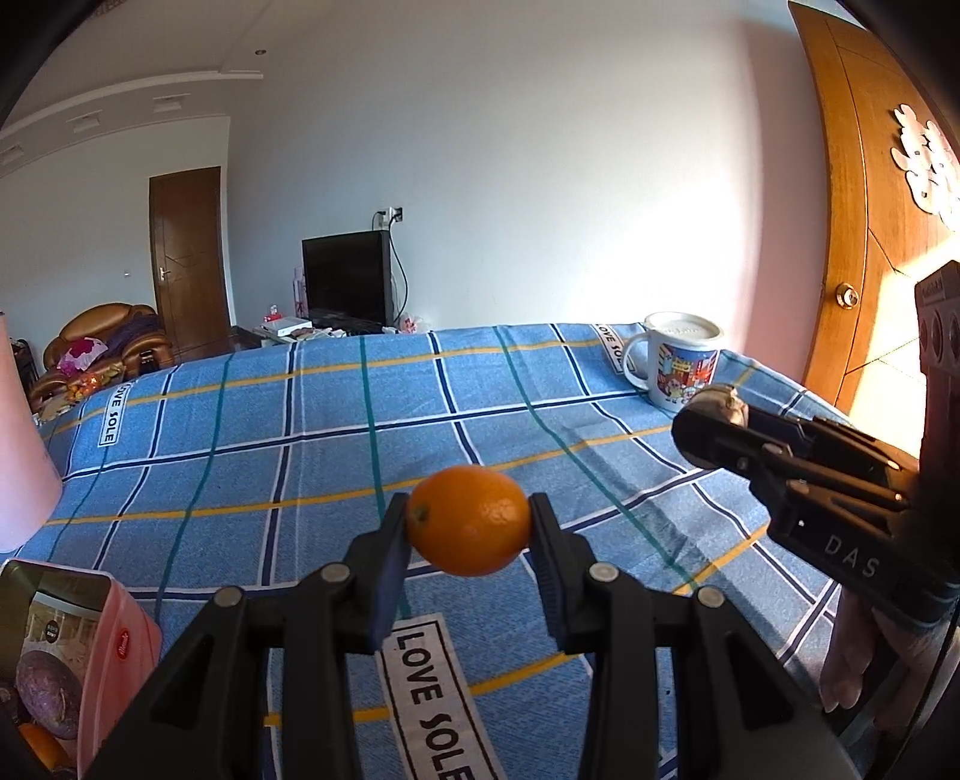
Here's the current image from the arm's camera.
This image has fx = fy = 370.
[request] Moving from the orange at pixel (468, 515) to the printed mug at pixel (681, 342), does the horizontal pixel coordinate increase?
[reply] yes
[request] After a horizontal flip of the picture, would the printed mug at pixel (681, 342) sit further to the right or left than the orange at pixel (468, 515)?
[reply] left
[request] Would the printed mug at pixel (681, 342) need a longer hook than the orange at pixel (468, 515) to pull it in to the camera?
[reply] yes
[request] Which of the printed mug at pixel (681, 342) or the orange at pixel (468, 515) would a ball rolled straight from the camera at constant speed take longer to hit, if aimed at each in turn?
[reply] the printed mug
